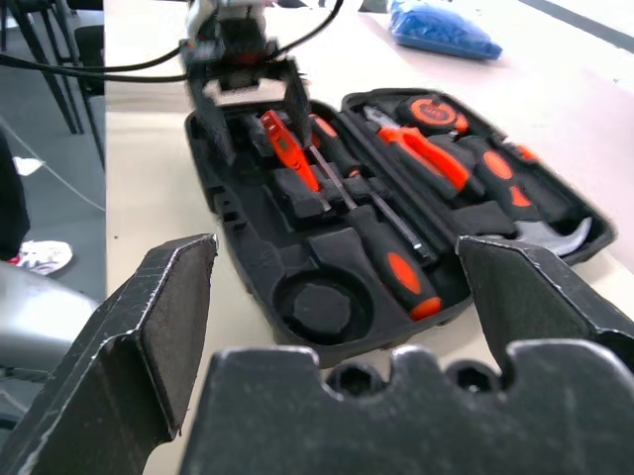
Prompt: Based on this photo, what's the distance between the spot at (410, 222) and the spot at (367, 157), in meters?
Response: 0.074

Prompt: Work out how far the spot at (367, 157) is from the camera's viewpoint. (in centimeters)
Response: 33.2

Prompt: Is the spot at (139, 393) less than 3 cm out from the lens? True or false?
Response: False

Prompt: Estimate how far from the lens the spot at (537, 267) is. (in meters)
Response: 0.069

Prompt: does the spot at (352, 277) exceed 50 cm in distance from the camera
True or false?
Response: False

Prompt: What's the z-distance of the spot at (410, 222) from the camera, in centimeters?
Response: 29.1

